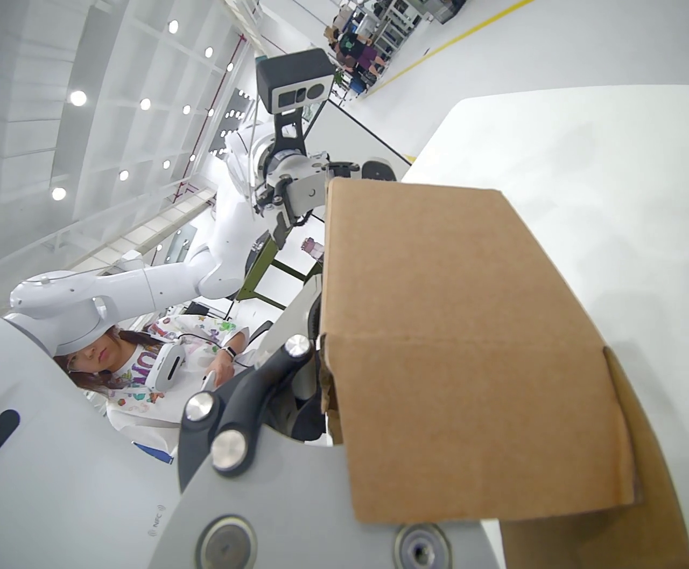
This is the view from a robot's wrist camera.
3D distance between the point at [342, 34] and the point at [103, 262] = 605 cm
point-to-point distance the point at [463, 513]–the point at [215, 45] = 768 cm
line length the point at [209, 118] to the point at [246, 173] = 761 cm
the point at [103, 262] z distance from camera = 498 cm
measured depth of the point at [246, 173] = 36 cm
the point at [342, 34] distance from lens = 392 cm
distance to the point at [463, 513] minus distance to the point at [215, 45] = -523 cm
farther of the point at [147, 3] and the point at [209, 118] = The point at [209, 118]
